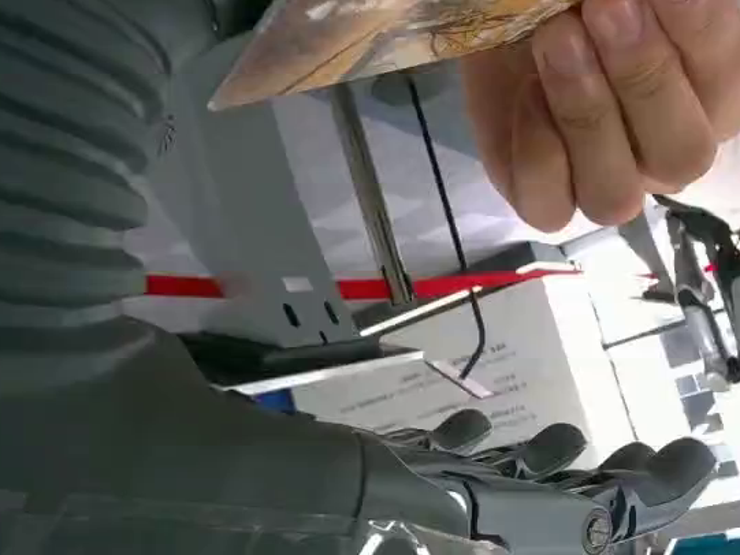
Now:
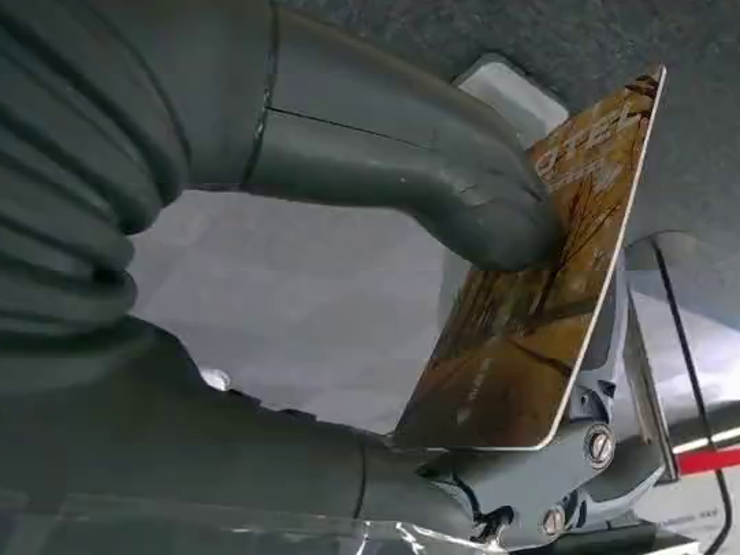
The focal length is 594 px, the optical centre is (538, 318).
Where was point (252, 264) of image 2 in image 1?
out of view
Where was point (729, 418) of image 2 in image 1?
[514, 258]
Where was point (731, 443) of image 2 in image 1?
[517, 282]
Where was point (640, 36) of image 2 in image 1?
out of view
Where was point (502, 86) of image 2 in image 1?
out of view
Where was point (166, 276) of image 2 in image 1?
out of view
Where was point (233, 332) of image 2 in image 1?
out of view
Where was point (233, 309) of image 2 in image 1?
out of view
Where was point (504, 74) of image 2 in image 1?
out of view
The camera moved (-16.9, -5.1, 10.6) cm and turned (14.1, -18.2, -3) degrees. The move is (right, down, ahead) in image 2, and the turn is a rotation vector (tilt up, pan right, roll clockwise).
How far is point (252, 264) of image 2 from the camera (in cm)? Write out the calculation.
In image 1: out of view, so can't triangulate
Depth ~ 190.2 cm
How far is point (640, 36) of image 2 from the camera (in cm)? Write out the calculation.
In image 1: out of view, so can't triangulate
Depth ~ 134.8 cm
